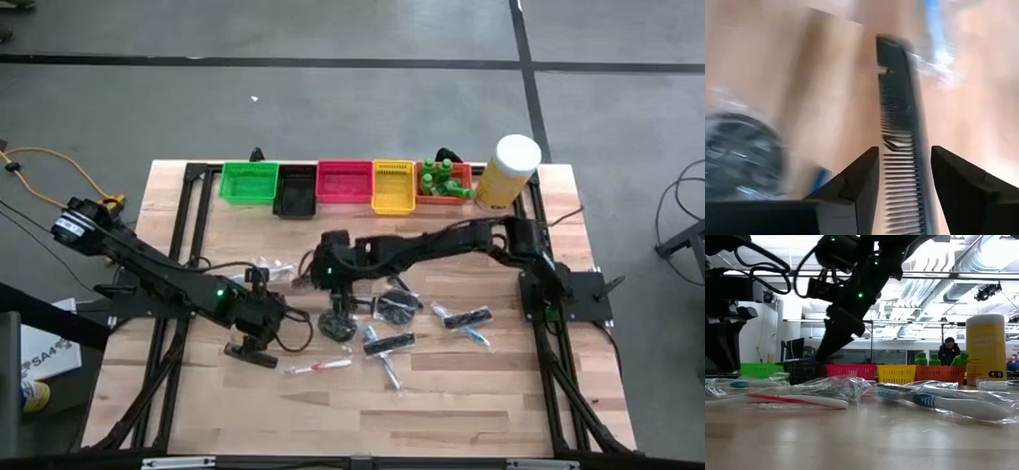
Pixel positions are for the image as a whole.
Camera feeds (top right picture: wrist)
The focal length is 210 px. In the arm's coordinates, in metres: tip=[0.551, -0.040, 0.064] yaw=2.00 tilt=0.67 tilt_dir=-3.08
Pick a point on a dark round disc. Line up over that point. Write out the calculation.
Dark round disc: pixel (737, 160)
Where the gripper would land: (881, 159)
Error right in the picture ≈ -0.094 m
Error up in the picture ≈ -0.003 m
Picture right, in the arm's axes = (cos(yaw), sin(yaw)) = (cos(2.00), sin(2.00)) = (-0.416, 0.909)
Picture up, in the arm's axes = (-sin(yaw), cos(yaw)) = (-0.909, -0.416)
Move = error right × picture right + error up × picture up = -0.094 × (-0.416, 0.909) + (-0.003) × (-0.909, -0.416) = (0.042, -0.084) m
New position = tip + move = (0.551, -0.040) + (0.042, -0.084) = (0.593, -0.124) m
Length of the move = √(0.042² + (-0.084)²) = 0.094 m
Lined up to begin with (within 0.02 m)? 0.094 ≥ 0.02, so no
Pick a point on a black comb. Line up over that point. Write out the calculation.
Black comb: pixel (898, 130)
Where the gripper would land: (881, 159)
Error right in the picture ≈ 0.013 m
Error up in the picture ≈ 0.023 m
Picture right, in the arm's axes = (cos(yaw), sin(yaw)) = (cos(2.00), sin(2.00)) = (-0.416, 0.909)
Picture up, in the arm's axes = (-sin(yaw), cos(yaw)) = (-0.909, -0.416)
Move = error right × picture right + error up × picture up = 0.013 × (-0.416, 0.909) + 0.023 × (-0.909, -0.416) = (-0.026, 0.002) m
New position = tip + move = (0.551, -0.040) + (-0.026, 0.002) = (0.525, -0.038) m
Length of the move = √((-0.026)² + 0.002²) = 0.026 m
Lined up to begin with (within 0.02 m)? 0.026 ≥ 0.02, so no
